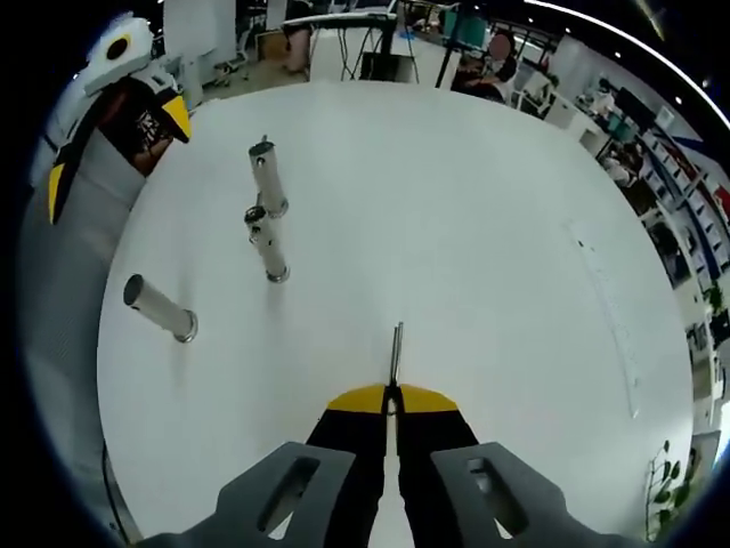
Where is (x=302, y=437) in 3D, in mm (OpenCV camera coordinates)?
(-48, 98, 120)

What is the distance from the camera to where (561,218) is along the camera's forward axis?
0.264 metres

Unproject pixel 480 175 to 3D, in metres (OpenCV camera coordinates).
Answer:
(0.127, -0.131, 0.268)

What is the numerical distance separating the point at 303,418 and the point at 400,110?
1.415 ft

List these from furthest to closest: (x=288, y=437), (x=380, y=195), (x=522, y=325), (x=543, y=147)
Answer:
(x=543, y=147) → (x=380, y=195) → (x=522, y=325) → (x=288, y=437)

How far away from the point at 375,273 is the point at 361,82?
47.4 centimetres

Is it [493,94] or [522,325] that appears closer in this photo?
[522,325]

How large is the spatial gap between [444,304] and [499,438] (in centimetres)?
11.4

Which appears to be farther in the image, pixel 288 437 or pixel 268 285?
pixel 268 285

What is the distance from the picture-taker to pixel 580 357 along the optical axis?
0.555 ft

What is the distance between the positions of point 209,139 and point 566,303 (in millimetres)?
510

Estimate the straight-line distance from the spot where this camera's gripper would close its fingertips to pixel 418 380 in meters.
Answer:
0.031

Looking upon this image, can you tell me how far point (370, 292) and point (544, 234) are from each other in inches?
8.80

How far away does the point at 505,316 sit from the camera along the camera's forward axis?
17.9cm

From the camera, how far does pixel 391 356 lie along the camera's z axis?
6.01 inches

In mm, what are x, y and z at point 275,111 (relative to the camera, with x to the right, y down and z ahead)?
(-170, -272, 296)

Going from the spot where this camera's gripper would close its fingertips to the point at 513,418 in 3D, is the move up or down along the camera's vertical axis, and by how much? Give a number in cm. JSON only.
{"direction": "down", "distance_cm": 4.4}

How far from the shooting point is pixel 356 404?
8.9 cm

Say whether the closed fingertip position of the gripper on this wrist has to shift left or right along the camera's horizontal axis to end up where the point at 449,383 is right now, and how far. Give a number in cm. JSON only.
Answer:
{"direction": "right", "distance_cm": 4.4}

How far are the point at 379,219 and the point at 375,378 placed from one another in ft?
0.426

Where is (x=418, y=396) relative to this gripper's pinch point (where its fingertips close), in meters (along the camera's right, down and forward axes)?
(0.012, -0.011, -0.030)

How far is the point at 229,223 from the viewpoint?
18.4cm

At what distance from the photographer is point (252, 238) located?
119 mm

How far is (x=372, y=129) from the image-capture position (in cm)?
28.4

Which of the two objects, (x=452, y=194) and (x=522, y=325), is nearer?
(x=522, y=325)

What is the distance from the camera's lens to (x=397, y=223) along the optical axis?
0.678ft

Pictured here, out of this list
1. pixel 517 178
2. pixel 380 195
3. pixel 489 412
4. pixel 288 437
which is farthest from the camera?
pixel 517 178
